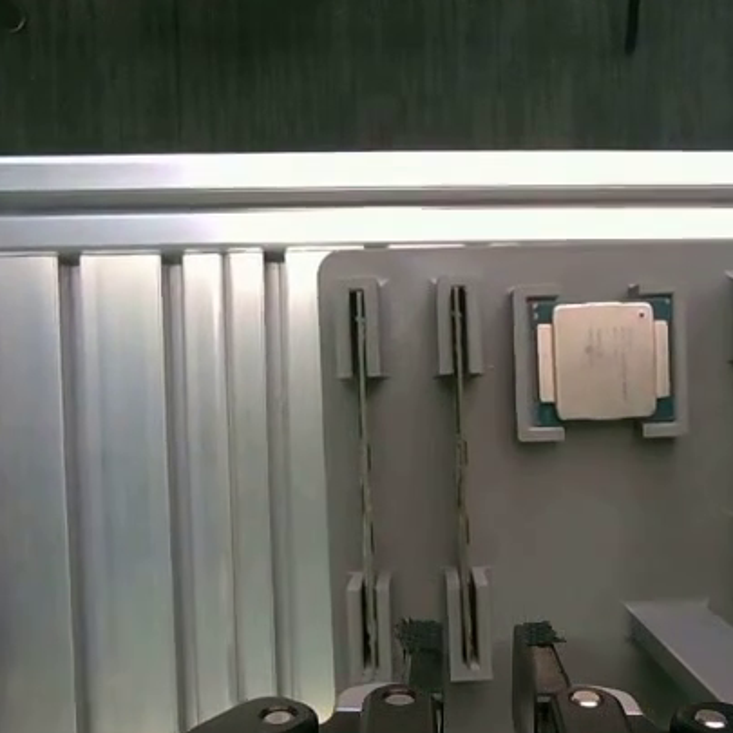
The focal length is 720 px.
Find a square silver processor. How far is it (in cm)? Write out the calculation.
Position in the image: (605, 341)
Opposite edges: (603, 302), (606, 418)
Span in the image = √((606 − 603)² + (418 − 302)²) = 116 px
True span ≈ 4.3 cm
Distance from the camera = focal length × true span ÷ span in the image = 720 × 4.3 ÷ 116 = 26.7 cm
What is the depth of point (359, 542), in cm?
27.4
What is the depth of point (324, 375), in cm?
27.4
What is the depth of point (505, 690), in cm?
27.7
